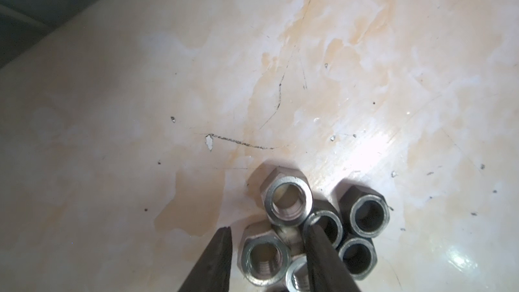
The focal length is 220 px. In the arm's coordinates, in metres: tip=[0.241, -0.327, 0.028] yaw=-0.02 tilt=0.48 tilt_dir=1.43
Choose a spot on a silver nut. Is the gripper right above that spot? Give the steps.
Silver nut: at (286, 191)
Spot straight below the gripper: (263, 230)
Gap right in the picture ≈ 0.013 m
Gap up in the picture ≈ 0.014 m
Picture right, in the arm's axes = (cos(yaw), sin(yaw)) = (cos(-0.02), sin(-0.02)) = (1.000, -0.020)
Picture up, in the arm's axes = (-sin(yaw), cos(yaw)) = (0.020, 1.000)
Move = gap right × picture right + gap up × picture up = 0.013 × (1.000, -0.020) + 0.014 × (0.020, 1.000) = (0.013, 0.014) m
Target = tip + move = (0.241, -0.327) + (0.013, 0.014) = (0.254, -0.313) m
Length of the move = √(0.013² + 0.014²) = 0.019 m
Lined up (within 0.02 m)? 0.019 < 0.02, so yes
